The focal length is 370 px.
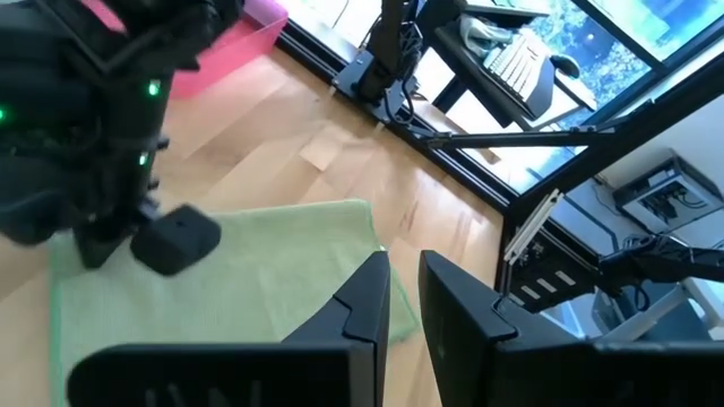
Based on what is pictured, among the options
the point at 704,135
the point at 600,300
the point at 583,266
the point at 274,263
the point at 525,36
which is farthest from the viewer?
the point at 704,135

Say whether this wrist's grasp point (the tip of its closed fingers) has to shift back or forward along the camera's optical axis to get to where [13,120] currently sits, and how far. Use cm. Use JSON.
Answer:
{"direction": "forward", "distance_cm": 8.8}

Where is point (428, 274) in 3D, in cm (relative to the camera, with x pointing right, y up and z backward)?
(1.5, -1.6, -8.8)

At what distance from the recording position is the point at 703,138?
8.736 ft

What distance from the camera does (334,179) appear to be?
550 millimetres

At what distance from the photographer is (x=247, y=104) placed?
545mm

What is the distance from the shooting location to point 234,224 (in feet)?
1.408

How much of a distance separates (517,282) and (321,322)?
81.4 centimetres

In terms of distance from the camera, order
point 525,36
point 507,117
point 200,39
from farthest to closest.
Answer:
point 525,36 → point 507,117 → point 200,39

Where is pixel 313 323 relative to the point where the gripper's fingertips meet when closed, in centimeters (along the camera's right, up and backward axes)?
(-1.9, -0.2, 4.5)

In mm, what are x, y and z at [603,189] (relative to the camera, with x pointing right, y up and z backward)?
(2009, 152, -3065)

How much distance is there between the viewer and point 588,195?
2880mm

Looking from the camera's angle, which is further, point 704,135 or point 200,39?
point 704,135

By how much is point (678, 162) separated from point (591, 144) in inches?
117.74

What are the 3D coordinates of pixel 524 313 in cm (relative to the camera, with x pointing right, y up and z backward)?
(2.9, -1.9, -6.7)

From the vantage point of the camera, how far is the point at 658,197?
283.1 centimetres

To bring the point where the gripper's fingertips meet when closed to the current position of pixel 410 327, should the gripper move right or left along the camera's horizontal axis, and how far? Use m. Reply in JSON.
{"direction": "right", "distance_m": 0.047}

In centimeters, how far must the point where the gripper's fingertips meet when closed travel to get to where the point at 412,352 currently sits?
38.5

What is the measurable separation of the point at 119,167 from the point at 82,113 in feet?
0.198

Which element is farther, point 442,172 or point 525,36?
point 525,36

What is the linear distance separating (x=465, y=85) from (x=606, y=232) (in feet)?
7.814

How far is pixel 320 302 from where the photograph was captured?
43.1 cm

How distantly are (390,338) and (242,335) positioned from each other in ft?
0.585

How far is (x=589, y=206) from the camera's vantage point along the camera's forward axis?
2.778m

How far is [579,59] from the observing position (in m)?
2.966

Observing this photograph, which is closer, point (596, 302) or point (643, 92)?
point (596, 302)

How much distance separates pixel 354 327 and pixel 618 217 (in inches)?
138.35
